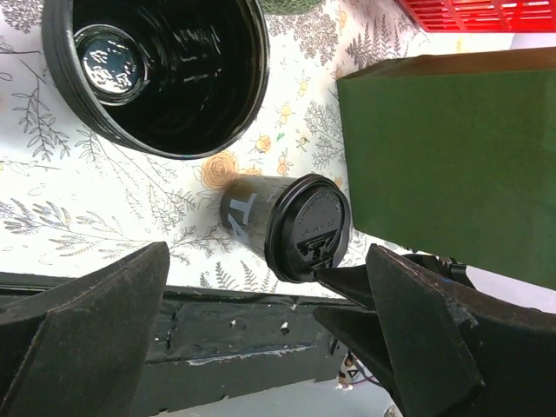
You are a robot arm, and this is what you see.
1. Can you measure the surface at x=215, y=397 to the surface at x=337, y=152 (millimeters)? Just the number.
322
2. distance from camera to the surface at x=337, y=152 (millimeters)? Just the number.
427
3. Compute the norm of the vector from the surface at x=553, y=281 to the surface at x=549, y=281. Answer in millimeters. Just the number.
3
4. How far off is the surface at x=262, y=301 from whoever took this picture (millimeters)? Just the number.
403
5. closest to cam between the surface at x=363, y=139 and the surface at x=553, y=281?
surface at x=553, y=281
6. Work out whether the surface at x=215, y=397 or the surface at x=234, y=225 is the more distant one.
surface at x=215, y=397
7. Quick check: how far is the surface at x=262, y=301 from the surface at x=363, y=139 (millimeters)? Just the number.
225
